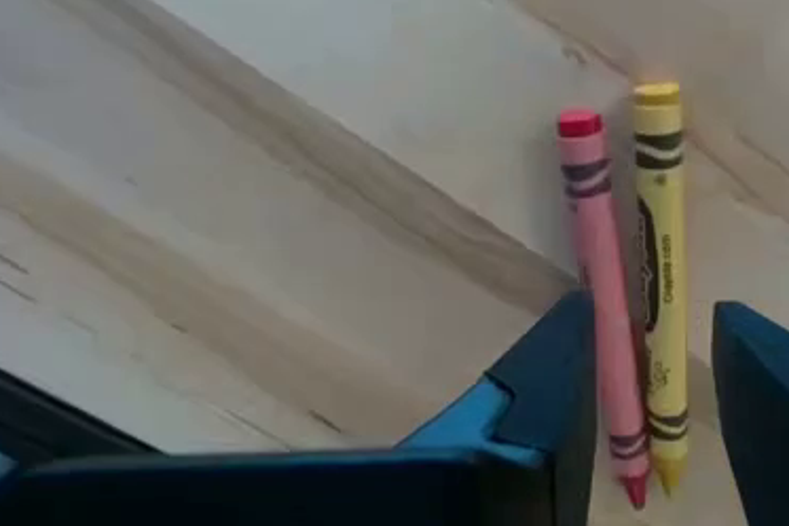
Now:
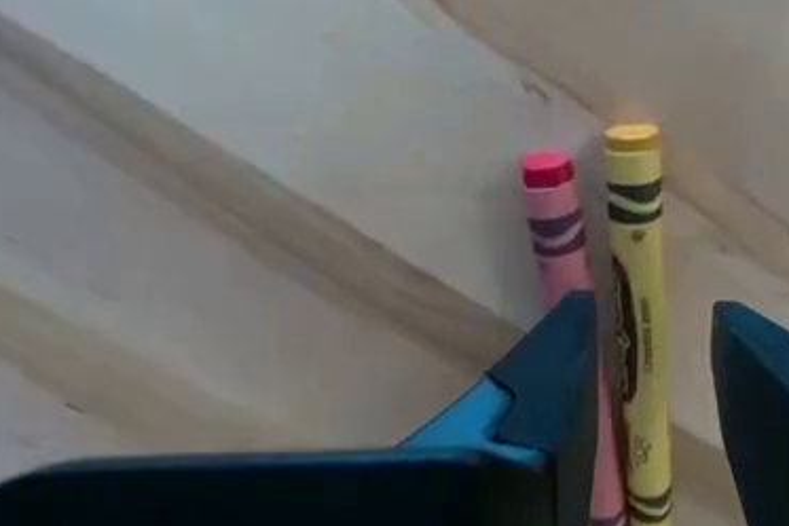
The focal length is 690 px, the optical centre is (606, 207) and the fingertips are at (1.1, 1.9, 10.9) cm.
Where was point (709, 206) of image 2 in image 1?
[723, 156]
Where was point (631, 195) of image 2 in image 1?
[655, 144]
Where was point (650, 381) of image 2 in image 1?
[670, 311]
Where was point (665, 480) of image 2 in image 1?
[682, 402]
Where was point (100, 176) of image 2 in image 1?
[200, 124]
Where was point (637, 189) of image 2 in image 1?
[661, 138]
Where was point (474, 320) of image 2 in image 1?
[512, 254]
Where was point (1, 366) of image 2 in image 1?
[118, 291]
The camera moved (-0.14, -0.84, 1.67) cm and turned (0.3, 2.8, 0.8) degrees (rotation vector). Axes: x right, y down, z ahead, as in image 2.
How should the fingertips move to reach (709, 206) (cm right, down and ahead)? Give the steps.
In image 1: (723, 156)
Lens distortion: small
With the camera's turn undone = (723, 156) rotated by (-0.3, -2.8, -0.8) degrees = (688, 159)
Shift in y = 159 - 206 = -47 px
Pixels from centre = 159 - 207 = -48 px
Depth = (focal length * move down - pixels from centre * move ahead) / shift = (690 * (-0.84) - (-48) * 1.67) / (-47) = (-579.6 - (-80.16)) / (-47) = -499.44 / (-47) = 10.6 cm
Right of the camera = (x - centre x) * depth / focal length = (709 - 606) * 10.6 / 690 = 1.6 cm
Down from the camera = (y - centre y) * depth / focal length = (206 - 207) * 10.6 / 690 = 0.0 cm
From the fingertips = (right, down, depth) - fingertips = (1.6, 0.0, 10.6) - (1.1, 1.9, 10.9) = (0.5, -1.9, -0.3) cm
Between the fingers? no
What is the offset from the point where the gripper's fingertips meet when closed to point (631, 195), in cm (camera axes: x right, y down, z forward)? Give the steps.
In image 1: (655, 144)
Lens distortion: small
With the camera's turn undone = (655, 144) rotated by (-0.3, -2.8, -0.8) degrees = (620, 147)
Shift in y = 147 - 195 = -48 px
Pixels from centre = 147 - 207 = -60 px
Depth = (focal length * move down - pixels from centre * move ahead) / shift = (690 * (-0.84) - (-60) * 1.67) / (-48) = (-579.6 - (-100.2)) / (-48) = -479.4 / (-48) = 10.0 cm
Right of the camera = (x - centre x) * depth / focal length = (631 - 606) * 10.0 / 690 = 0.4 cm
Down from the camera = (y - centre y) * depth / focal length = (195 - 207) * 10.0 / 690 = -0.2 cm
From the fingertips = (right, down, depth) - fingertips = (0.4, -0.2, 10.0) - (1.1, 1.9, 10.9) = (-0.7, -2.1, -0.9) cm
Between the fingers? no
